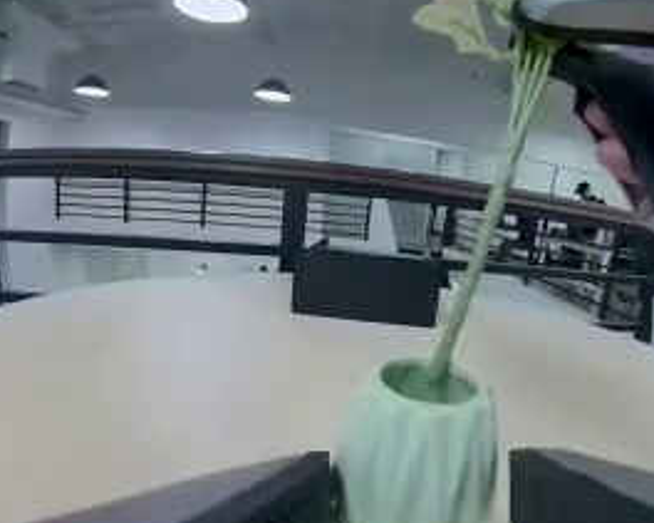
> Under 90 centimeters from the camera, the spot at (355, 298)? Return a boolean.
True
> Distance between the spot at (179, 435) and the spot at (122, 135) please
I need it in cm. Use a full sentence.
A string stretched from the spot at (179, 435) to the spot at (122, 135) would measure 617.0 centimeters.
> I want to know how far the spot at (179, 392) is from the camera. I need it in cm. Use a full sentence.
The spot at (179, 392) sits 31.8 centimeters from the camera.
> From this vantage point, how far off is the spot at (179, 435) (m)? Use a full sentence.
The depth of the spot at (179, 435) is 0.260 meters.
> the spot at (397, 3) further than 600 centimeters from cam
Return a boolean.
False
